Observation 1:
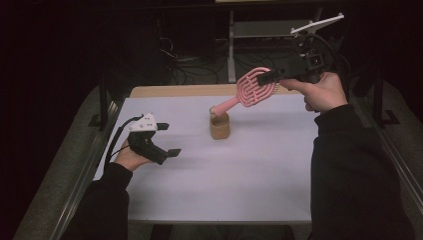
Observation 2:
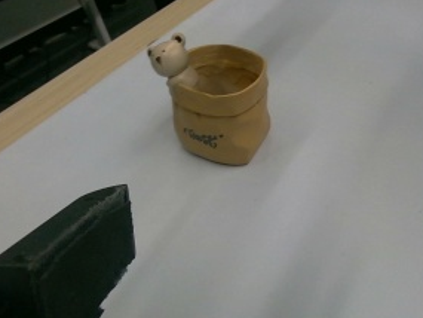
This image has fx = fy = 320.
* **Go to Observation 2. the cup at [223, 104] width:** 7.3 centimetres
